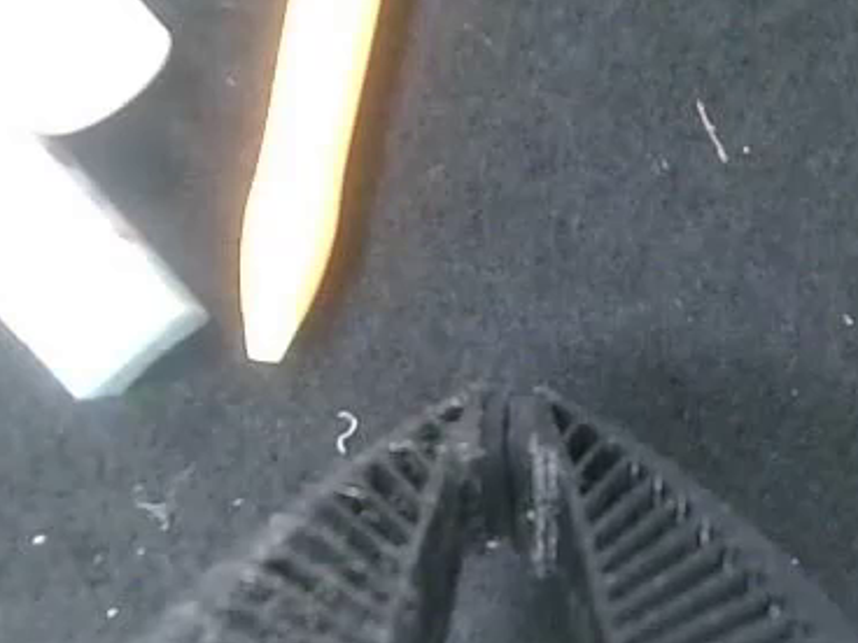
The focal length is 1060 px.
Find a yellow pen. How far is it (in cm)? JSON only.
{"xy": [341, 15], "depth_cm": 13.8}
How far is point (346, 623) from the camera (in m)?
0.09
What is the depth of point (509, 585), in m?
0.14
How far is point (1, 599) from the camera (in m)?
0.13
